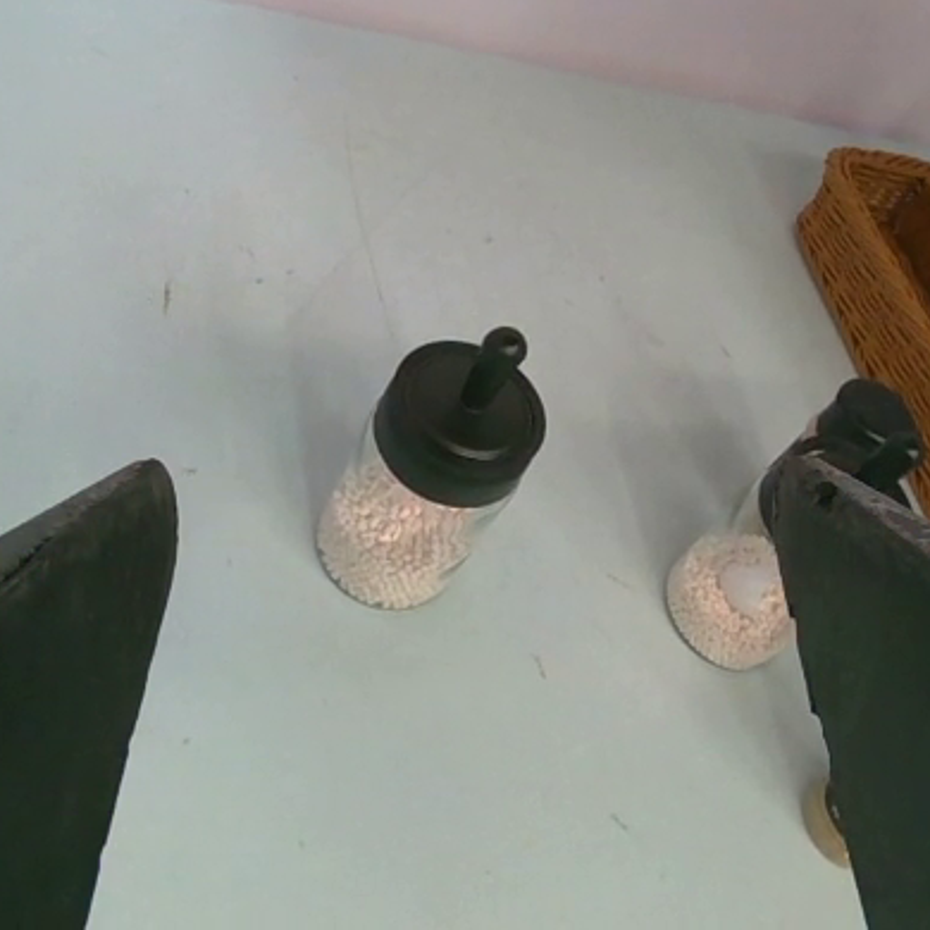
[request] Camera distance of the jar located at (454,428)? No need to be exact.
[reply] Around 37cm.
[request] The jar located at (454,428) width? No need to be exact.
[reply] Roughly 6cm.
